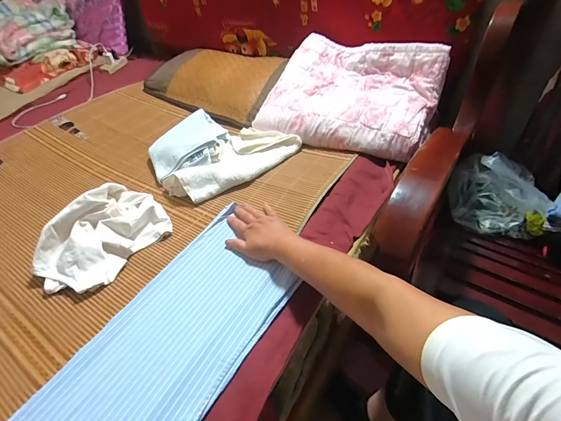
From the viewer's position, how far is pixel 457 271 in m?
0.659

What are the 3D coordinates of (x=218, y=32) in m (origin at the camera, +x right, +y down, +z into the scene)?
(-0.238, -0.685, 1.198)

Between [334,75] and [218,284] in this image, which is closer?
[218,284]

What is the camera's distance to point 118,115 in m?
1.076

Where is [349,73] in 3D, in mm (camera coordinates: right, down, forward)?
(202, -401, 906)

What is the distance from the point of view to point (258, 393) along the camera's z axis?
0.428 metres

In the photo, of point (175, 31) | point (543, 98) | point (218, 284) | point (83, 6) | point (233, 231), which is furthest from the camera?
point (83, 6)

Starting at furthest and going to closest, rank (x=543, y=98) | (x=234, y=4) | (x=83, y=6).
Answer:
(x=83, y=6), (x=234, y=4), (x=543, y=98)

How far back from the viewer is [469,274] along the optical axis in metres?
0.655

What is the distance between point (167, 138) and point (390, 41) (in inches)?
26.84

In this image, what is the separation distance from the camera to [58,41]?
146.5 cm

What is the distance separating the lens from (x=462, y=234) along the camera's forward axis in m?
0.767

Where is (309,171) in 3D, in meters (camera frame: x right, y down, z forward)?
(0.070, -0.095, 0.761)

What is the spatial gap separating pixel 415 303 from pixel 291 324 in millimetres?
224

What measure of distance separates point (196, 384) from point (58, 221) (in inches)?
16.23

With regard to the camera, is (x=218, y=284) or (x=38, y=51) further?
(x=38, y=51)

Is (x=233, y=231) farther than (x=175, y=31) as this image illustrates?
No

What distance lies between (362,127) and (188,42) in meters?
0.959

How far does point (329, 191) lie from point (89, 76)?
125.7 centimetres

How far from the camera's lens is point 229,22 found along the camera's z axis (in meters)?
1.151

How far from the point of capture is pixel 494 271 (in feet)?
2.186

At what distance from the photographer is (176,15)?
124.1 centimetres

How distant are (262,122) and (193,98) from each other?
0.355 metres
